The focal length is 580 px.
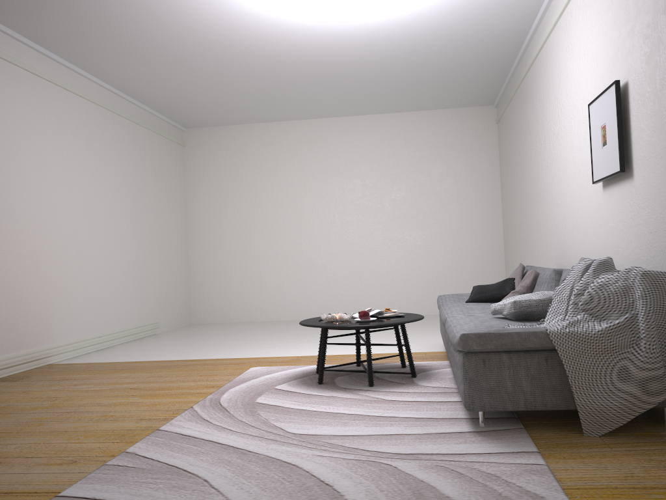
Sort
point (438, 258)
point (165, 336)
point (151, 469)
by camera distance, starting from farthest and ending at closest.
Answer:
point (438, 258)
point (165, 336)
point (151, 469)

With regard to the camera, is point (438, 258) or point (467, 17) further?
point (438, 258)

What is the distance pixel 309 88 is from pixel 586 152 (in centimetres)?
424

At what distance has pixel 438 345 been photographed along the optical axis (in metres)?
5.83

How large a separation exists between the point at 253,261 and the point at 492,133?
429 cm

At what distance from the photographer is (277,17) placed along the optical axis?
5414 millimetres

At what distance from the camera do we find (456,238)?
901 centimetres

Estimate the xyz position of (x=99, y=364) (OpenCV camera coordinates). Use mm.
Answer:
(-2501, 1105, 5611)

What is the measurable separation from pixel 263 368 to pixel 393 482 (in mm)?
2817

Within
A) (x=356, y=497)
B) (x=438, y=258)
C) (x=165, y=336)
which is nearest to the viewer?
(x=356, y=497)

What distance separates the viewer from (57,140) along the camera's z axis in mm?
6107

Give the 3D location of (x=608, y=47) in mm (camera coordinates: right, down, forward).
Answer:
(1693, -1359, 3866)

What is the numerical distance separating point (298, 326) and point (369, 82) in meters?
3.51

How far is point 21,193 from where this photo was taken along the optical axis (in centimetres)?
550

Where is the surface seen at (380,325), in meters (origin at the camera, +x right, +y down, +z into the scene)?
(0.16, 0.51, 3.91)

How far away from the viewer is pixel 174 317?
346 inches

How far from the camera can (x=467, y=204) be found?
9.00 metres

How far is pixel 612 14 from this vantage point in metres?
3.75

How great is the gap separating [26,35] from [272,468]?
5.14 metres

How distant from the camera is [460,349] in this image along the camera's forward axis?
9.31 feet

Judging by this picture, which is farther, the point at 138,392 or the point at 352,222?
the point at 352,222

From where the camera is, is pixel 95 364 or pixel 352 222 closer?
pixel 95 364

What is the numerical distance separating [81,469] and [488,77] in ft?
21.8
